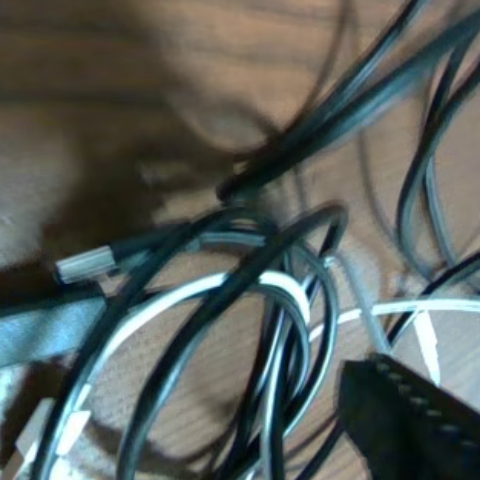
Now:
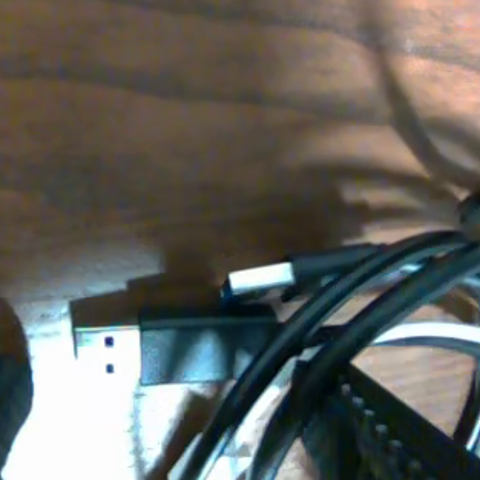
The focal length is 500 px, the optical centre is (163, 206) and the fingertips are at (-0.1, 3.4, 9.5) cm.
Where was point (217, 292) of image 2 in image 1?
[50, 275]
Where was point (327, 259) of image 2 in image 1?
[139, 239]
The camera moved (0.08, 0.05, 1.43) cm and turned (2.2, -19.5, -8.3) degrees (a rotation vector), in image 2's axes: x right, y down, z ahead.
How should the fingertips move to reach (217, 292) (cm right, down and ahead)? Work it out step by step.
Match in image 1: (50, 275)
Lens distortion: small
Without the rotation = (50, 275) rotated by (-2.2, 19.5, 8.3) degrees = (212, 289)
Disparity in x = 212 - 217 = -5 px, too small to triangulate
Depth by eye ≈ 10.5 cm
Right of the camera = (x - centre x) · depth / focal length = (217 - 163) · 10.5 / 500 = 1.1 cm
Down from the camera = (y - centre y) · depth / focal length = (292 - 206) · 10.5 / 500 = 1.8 cm
Offset = (right, down, depth) - fingertips = (1.1, 1.8, 10.5) - (-0.1, 3.4, 9.5) = (1.2, -1.6, 1.0) cm
Would closing now pinch that exact spot? no
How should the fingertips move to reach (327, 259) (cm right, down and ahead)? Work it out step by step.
Match in image 1: (139, 239)
Lens distortion: small
Without the rotation = (139, 239) rotated by (-2.2, 19.5, 8.3) degrees = (307, 269)
Disparity in x = 307 - 327 = -20 px
Pixels from centre = 307 - 163 = 144 px
Depth = (focal length · move right - pixels from centre · move ahead) / disparity = (500 · 0.08 - 144 · 1.43) / (-20) = (40 - 205.92) / (-20) = -165.92 / (-20) = 8.3 cm
Right of the camera = (x - centre x) · depth / focal length = (327 - 163) · 8.3 / 500 = 2.7 cm
Down from the camera = (y - centre y) · depth / focal length = (259 - 206) · 8.3 / 500 = 0.9 cm
Offset = (right, down, depth) - fingertips = (2.7, 0.9, 8.3) - (-0.1, 3.4, 9.5) = (2.8, -2.5, -1.2) cm
Would closing now pinch that exact spot? no
